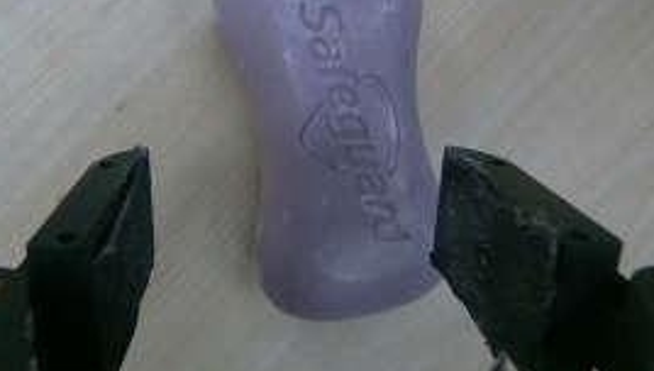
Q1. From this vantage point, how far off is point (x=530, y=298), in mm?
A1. approximately 78 mm

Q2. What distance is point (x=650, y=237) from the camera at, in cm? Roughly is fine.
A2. approximately 19 cm

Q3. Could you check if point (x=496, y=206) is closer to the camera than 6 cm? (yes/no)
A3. no

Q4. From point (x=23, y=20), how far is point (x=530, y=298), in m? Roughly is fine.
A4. approximately 0.13 m

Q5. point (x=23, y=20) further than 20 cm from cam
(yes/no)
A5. no

